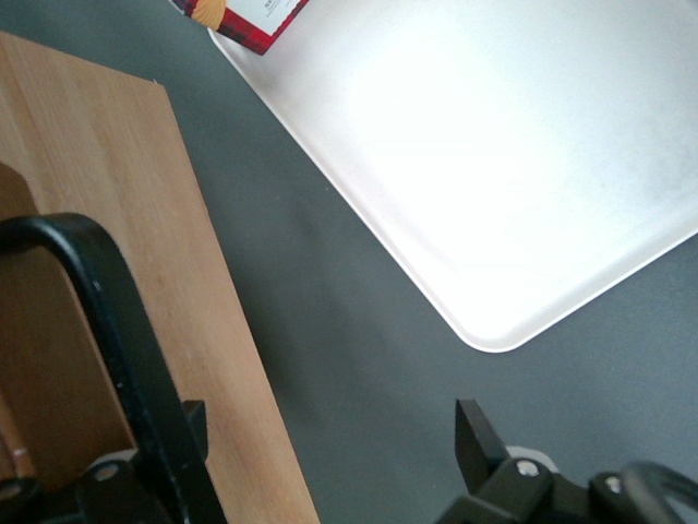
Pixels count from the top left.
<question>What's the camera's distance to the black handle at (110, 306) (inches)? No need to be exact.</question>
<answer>About 4 inches.</answer>
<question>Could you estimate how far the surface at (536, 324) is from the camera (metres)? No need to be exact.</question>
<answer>0.34 metres from the camera.</answer>
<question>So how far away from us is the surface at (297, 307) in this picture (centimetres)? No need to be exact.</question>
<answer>39 centimetres, roughly.</answer>
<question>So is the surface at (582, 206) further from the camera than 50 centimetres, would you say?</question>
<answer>no</answer>
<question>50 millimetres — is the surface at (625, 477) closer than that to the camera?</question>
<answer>no</answer>
